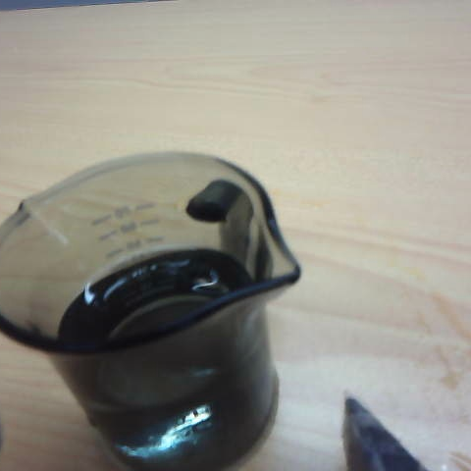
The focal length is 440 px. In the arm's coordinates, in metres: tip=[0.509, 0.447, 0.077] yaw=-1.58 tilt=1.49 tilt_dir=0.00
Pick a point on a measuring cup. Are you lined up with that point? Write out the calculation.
Measuring cup: at (171, 303)
Spot straight below the gripper: (191, 469)
Error right in the image ≈ -0.009 m
Error up in the image ≈ 0.054 m
Image right, in the arm's axes = (cos(yaw), sin(yaw)) = (cos(-1.58), sin(-1.58)) = (-0.009, -1.000)
Image up, in the arm's axes = (-sin(yaw), cos(yaw)) = (1.000, -0.009)
Move = error right * image right + error up * image up = -0.009 * (-0.009, -1.000) + 0.054 * (1.000, -0.009) = (0.054, 0.009) m
Target = tip + move = (0.509, 0.447) + (0.054, 0.009) = (0.563, 0.456) m
Distance to move = sqrt(0.054^2 + 0.009^2) = 0.055 m
Lined up (within 0.02 m)? 0.055 >= 0.02, so no
